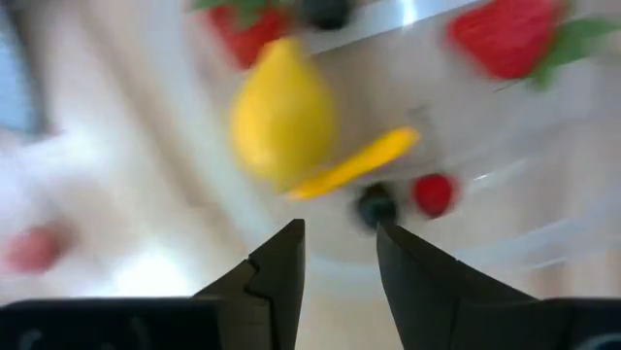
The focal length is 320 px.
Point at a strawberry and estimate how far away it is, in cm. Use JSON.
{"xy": [505, 39], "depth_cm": 13.5}
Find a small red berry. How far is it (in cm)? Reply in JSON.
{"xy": [434, 192], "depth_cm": 17.9}
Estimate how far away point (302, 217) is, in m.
0.22
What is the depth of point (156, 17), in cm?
18.7
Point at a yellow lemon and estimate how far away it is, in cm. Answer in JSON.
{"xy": [281, 107], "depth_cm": 14.7}
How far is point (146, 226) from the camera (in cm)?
23.7
